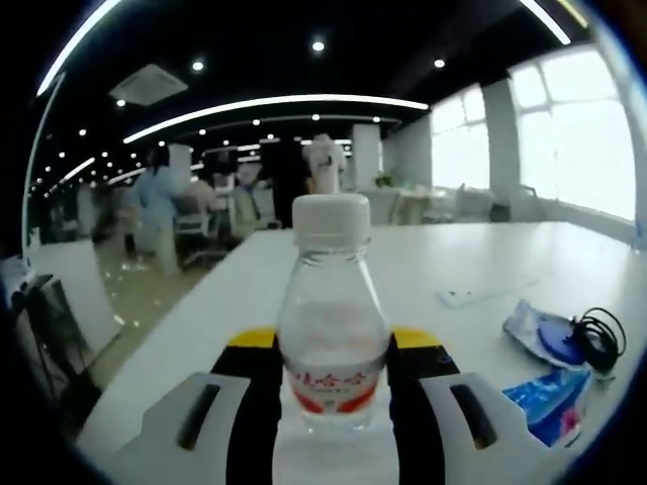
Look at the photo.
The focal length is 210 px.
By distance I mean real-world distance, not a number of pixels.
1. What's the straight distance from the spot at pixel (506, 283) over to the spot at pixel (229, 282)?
0.561 m
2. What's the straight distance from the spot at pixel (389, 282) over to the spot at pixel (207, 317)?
0.316 m
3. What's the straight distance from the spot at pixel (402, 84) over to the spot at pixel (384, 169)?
2.733 m
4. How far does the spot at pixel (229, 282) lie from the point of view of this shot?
0.387 m
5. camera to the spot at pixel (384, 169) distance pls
5.701 m
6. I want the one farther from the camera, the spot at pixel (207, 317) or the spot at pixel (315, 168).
The spot at pixel (315, 168)
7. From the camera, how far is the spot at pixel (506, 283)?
0.318 m
